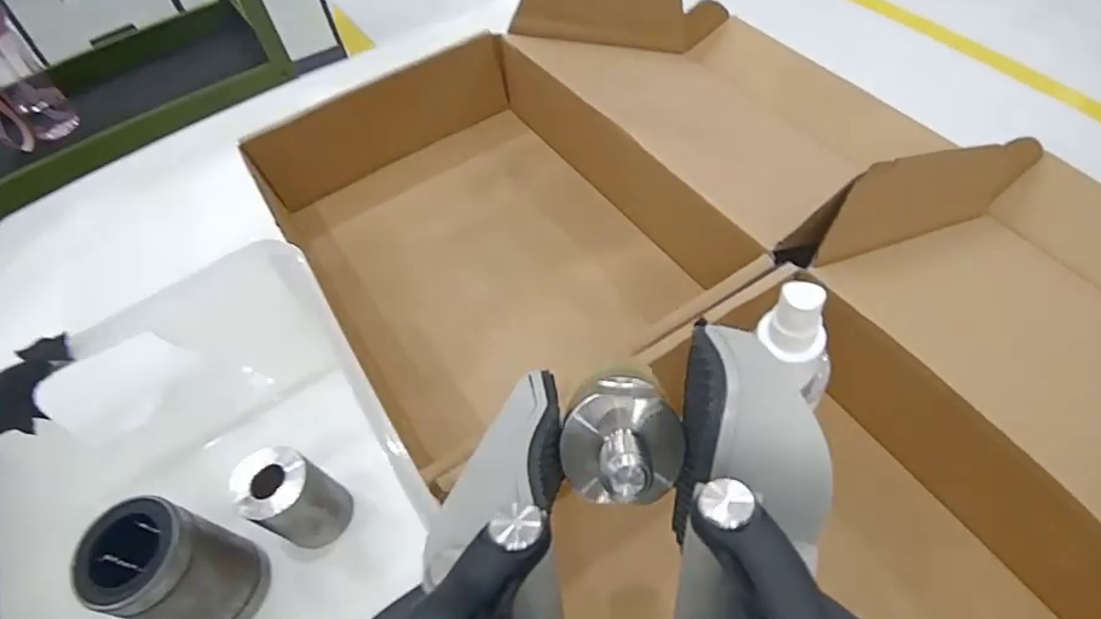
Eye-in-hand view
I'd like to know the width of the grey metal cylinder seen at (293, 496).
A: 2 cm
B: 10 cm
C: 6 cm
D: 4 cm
D: 4 cm
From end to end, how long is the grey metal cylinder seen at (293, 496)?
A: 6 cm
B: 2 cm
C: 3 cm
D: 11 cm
A: 6 cm
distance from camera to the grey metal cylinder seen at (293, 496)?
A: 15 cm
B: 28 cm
B: 28 cm
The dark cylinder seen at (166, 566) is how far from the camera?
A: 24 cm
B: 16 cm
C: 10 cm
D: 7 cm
A: 24 cm
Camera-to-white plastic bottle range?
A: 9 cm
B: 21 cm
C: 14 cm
B: 21 cm
